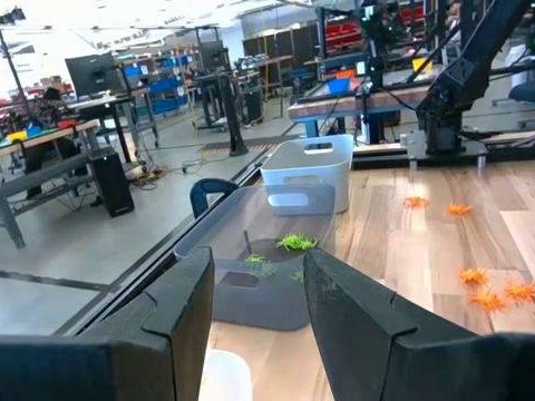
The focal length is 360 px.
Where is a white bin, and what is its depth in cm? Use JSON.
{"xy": [308, 157], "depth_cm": 71.1}
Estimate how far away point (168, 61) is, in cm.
509.2
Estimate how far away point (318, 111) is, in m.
1.721
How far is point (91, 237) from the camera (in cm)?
304.1
